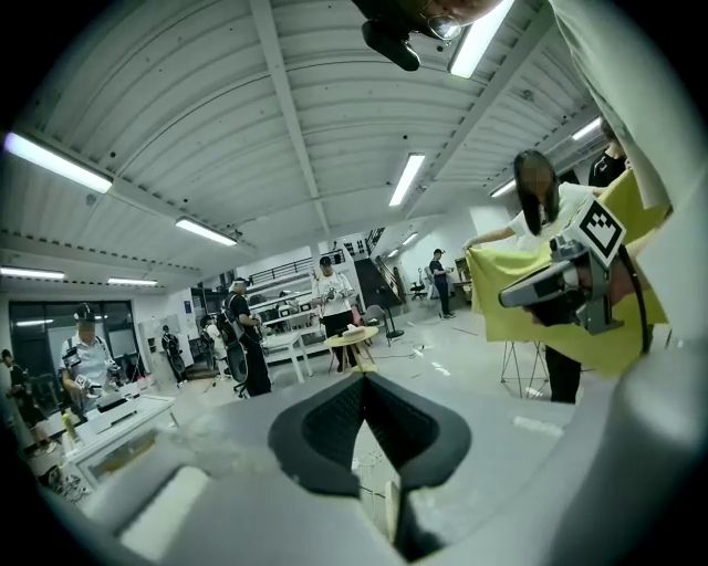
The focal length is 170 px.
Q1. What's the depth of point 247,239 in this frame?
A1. ~3.108 m.

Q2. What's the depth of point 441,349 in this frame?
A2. ~2.128 m.

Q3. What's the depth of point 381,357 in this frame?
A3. ~2.513 m.

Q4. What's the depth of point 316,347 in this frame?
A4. ~3.373 m.

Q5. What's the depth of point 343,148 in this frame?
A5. ~1.656 m.

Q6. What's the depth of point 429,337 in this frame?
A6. ~2.684 m.

